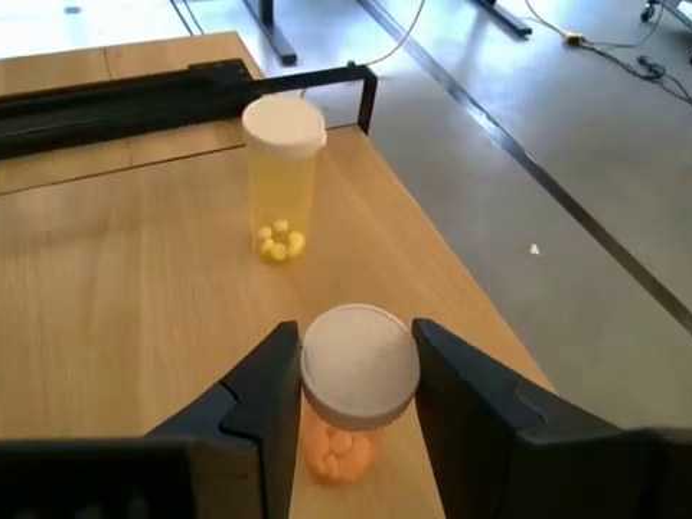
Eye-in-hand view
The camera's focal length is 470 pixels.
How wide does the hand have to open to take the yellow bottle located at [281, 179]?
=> ~2.3 centimetres
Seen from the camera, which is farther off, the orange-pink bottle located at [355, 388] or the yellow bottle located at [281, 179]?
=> the yellow bottle
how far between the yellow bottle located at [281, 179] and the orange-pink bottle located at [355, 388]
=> ~8.6 centimetres
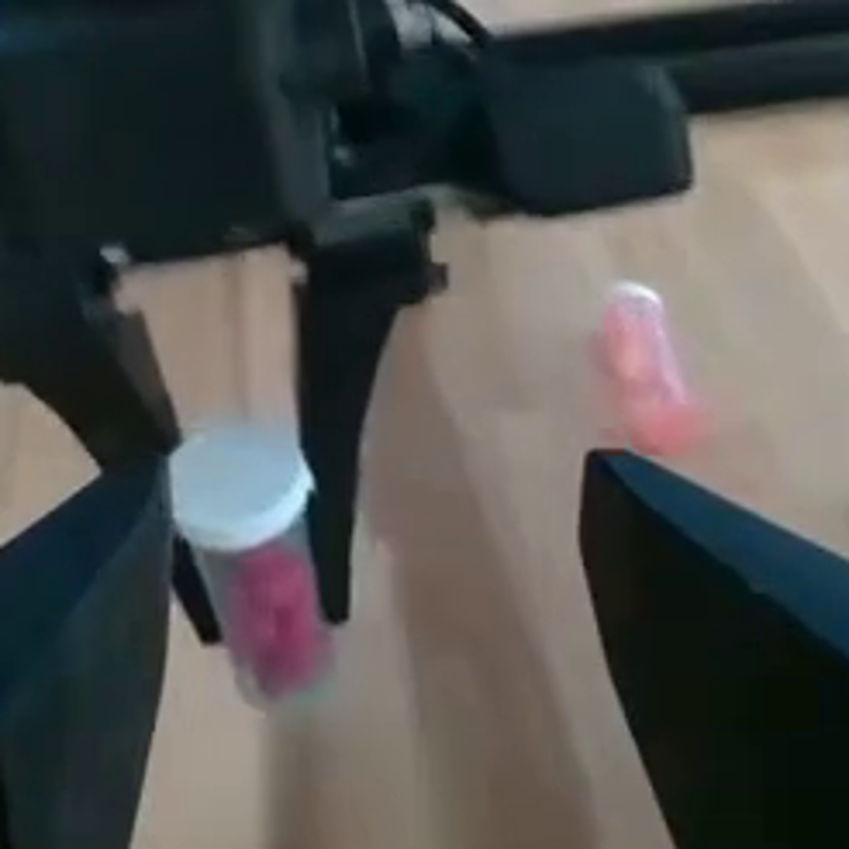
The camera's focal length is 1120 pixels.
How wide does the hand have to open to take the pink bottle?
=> ~2.1 centimetres
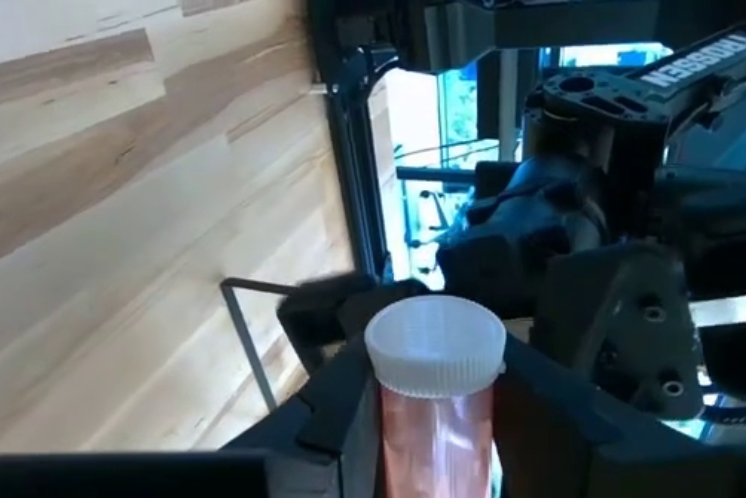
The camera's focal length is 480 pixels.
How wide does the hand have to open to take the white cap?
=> ~2.5 centimetres
